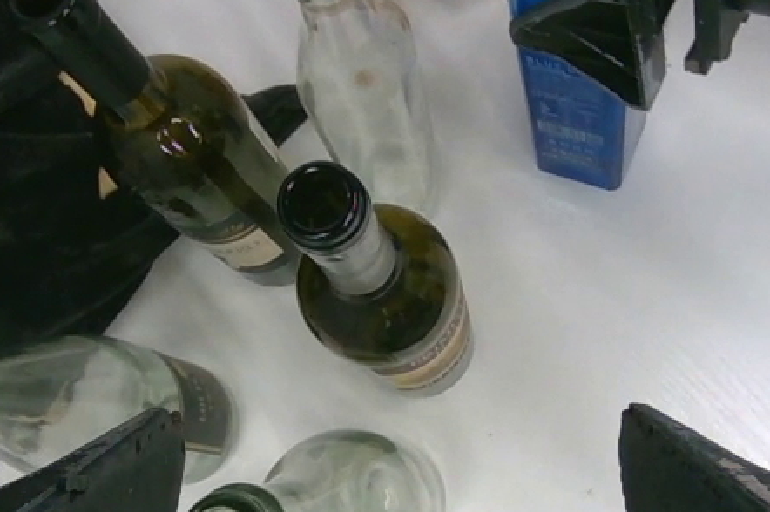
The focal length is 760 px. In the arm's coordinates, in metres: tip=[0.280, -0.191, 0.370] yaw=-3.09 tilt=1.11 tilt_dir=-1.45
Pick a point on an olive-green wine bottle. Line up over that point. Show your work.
Olive-green wine bottle: pixel (382, 303)
Where the gripper would land: (484, 469)
Gap right in the picture ≈ -0.031 m
Gap up in the picture ≈ 0.064 m
Picture right, in the arm's axes = (cos(yaw), sin(yaw)) = (cos(-3.09), sin(-3.09)) = (-0.999, -0.052)
Picture up, in the arm's axes = (-sin(yaw), cos(yaw)) = (0.052, -0.999)
Move = gap right × picture right + gap up × picture up = -0.031 × (-0.999, -0.052) + 0.064 × (0.052, -0.999) = (0.034, -0.062) m
New position = tip + move = (0.280, -0.191) + (0.034, -0.062) = (0.314, -0.253) m
Distance to move = √(0.034² + (-0.062)²) = 0.071 m
Lined up already (within 0.02 m)? 0.071 ≥ 0.02, so no
